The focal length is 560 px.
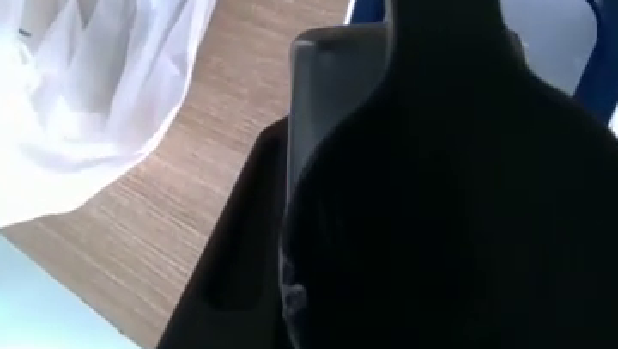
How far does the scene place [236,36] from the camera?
29.3cm

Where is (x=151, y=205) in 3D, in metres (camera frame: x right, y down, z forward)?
(-0.090, 0.017, 0.326)

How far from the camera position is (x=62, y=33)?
0.351 meters

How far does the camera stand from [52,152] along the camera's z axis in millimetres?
297

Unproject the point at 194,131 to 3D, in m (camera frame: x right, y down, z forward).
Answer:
(-0.062, -0.024, 0.309)

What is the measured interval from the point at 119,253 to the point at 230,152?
10.7cm

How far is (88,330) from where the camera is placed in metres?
1.502

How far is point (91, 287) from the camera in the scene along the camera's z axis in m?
0.358

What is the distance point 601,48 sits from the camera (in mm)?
142

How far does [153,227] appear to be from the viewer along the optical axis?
32.6 centimetres

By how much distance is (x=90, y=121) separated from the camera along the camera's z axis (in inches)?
12.68

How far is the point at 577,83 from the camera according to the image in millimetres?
144

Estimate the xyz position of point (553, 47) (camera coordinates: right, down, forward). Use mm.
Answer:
(65, -34, 146)

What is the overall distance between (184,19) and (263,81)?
50 mm
